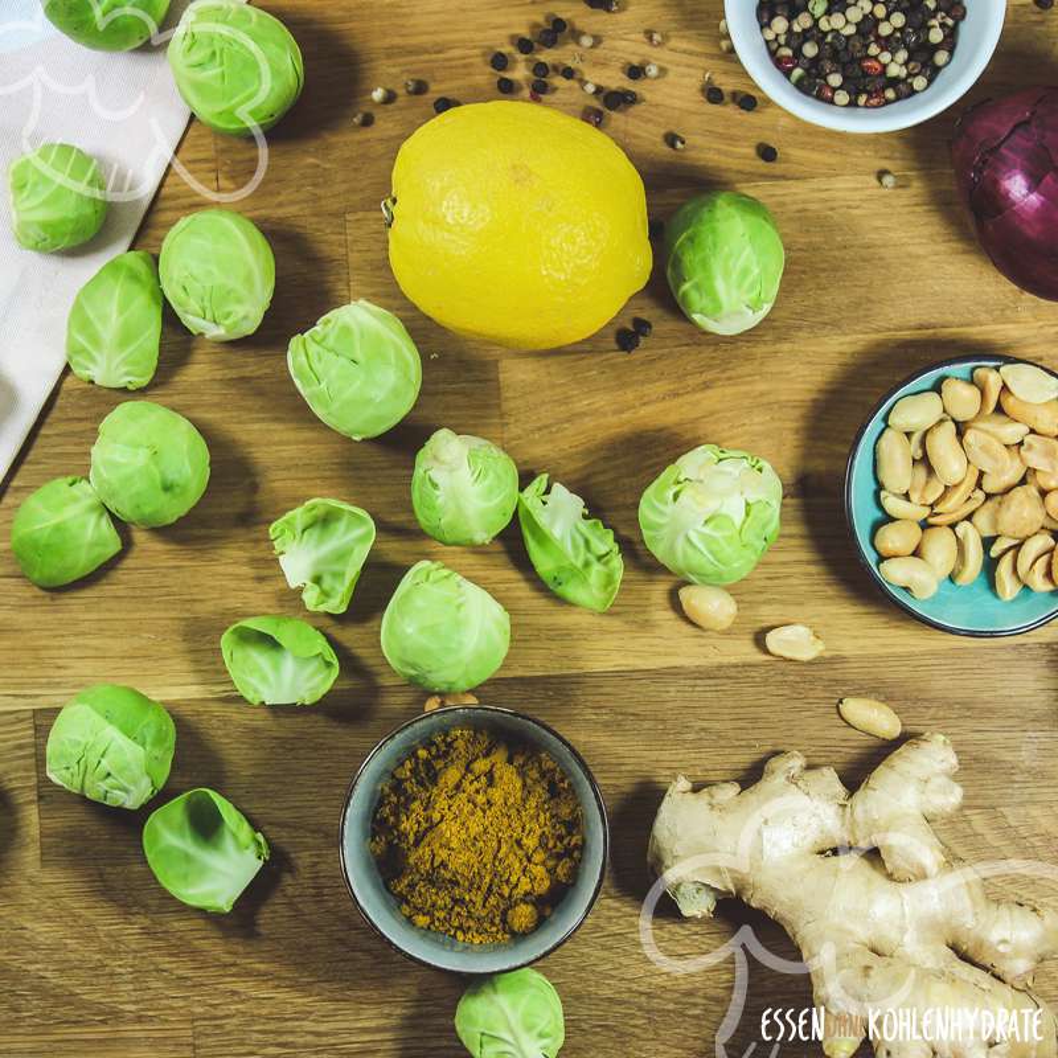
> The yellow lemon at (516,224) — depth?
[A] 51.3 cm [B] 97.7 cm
A
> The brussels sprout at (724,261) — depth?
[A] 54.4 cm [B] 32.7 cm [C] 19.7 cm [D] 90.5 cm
A
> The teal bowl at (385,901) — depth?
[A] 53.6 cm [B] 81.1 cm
A
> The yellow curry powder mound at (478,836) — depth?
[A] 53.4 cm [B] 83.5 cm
A
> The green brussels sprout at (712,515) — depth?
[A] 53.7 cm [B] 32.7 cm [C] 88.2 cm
A
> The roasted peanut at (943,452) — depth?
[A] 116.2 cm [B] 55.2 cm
B
